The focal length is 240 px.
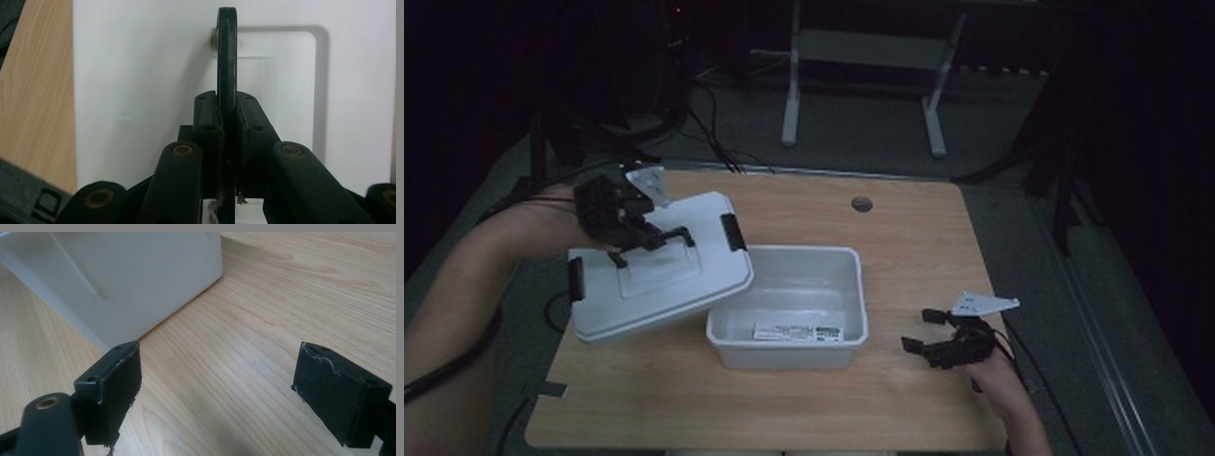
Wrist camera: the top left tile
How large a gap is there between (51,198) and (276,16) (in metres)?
1.315

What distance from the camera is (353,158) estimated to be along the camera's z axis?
158 mm

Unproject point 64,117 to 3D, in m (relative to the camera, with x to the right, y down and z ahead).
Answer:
(-0.216, 0.010, 0.393)

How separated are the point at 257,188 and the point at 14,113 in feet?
1.540

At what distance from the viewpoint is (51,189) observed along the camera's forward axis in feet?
3.742

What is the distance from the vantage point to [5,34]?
3.756 ft

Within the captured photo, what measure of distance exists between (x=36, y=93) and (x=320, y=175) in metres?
0.457

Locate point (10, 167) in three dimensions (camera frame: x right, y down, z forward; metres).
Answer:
(-0.899, 0.265, 1.173)

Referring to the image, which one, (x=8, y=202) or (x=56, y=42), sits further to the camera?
(x=8, y=202)

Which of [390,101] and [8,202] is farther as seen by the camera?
[8,202]

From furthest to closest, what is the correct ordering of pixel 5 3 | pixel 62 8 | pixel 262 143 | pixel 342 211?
pixel 5 3
pixel 62 8
pixel 262 143
pixel 342 211

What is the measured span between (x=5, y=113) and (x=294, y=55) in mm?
471

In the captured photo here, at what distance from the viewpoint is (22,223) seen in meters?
1.166

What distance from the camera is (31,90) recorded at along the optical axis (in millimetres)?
405

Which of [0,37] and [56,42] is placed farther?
[0,37]

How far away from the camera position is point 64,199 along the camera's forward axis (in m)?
1.129

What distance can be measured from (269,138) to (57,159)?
410 millimetres

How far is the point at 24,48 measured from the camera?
1.341 ft

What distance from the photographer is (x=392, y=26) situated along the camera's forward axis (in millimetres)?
140

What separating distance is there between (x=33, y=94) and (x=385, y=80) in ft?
1.535

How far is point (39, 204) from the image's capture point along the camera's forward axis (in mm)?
1152

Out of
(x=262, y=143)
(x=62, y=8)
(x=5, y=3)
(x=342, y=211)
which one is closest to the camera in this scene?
(x=342, y=211)

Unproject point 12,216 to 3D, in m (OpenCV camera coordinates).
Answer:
(-0.883, 0.498, 1.174)
